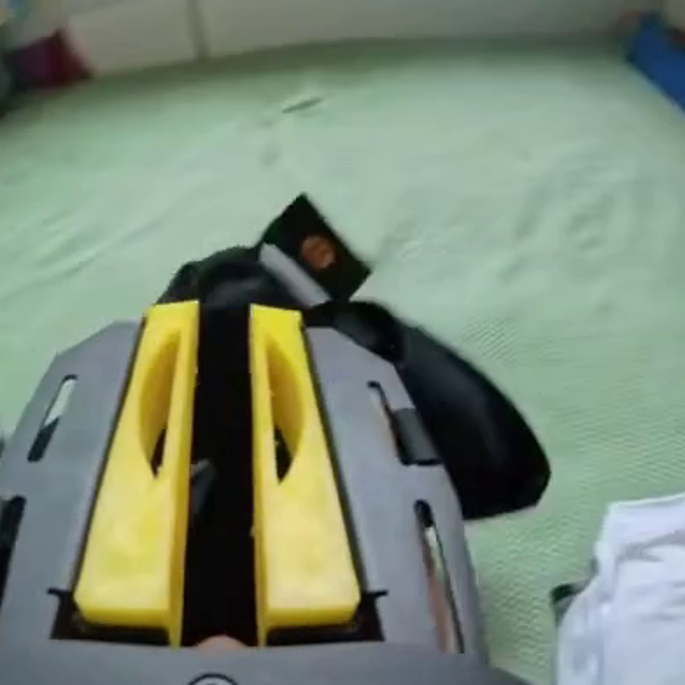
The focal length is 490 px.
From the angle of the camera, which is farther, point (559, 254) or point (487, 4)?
point (487, 4)

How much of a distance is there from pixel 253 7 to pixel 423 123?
648mm

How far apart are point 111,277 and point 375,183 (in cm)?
43.0

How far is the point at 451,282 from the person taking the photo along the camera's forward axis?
0.607 metres

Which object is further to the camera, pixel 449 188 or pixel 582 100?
pixel 582 100

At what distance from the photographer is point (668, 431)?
45.0cm

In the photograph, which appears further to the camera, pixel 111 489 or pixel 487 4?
pixel 487 4

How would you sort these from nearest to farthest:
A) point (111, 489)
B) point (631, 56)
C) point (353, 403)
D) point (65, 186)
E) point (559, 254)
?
point (111, 489)
point (353, 403)
point (559, 254)
point (65, 186)
point (631, 56)

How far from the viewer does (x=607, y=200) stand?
2.307 feet

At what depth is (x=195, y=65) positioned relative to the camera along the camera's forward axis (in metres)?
1.174

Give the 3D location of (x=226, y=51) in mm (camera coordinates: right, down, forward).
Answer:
(-290, -808, 1194)

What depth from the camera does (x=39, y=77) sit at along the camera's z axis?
1152 millimetres

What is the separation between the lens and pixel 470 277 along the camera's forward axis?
0.611 metres

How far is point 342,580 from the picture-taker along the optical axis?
66mm

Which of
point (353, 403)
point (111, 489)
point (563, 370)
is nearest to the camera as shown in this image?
point (111, 489)

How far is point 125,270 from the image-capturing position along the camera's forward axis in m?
0.648

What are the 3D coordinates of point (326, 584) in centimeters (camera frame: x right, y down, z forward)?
(-0.1, 3.4, 6.5)

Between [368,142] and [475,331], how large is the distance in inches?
17.93

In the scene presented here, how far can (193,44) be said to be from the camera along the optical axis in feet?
3.828

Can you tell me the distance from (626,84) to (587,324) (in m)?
0.807

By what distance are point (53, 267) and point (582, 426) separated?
0.745 metres

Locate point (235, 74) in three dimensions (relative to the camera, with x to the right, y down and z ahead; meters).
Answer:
(-0.244, -0.672, 1.099)

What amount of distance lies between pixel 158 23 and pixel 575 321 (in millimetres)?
1263
